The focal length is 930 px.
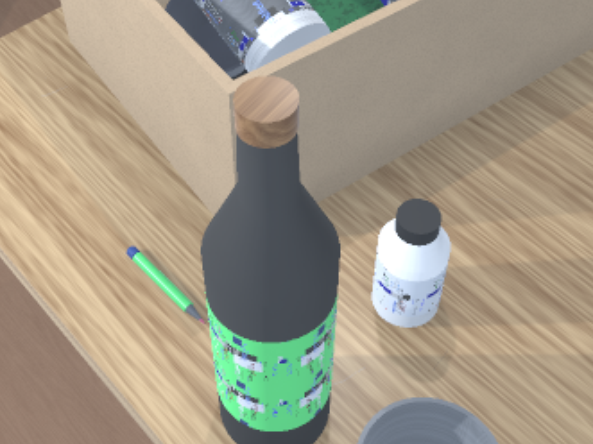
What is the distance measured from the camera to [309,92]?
0.658 metres

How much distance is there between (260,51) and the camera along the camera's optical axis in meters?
0.677

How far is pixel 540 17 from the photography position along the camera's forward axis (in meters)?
0.783

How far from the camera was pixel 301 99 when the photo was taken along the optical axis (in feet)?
2.160

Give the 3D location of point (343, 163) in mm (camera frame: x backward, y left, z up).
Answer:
(-751, -37, 47)

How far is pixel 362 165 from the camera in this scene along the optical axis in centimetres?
77.2

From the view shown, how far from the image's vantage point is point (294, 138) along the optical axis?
0.433 metres

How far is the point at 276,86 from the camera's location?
1.394ft

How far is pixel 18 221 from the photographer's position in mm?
754

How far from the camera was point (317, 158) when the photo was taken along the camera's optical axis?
0.723m
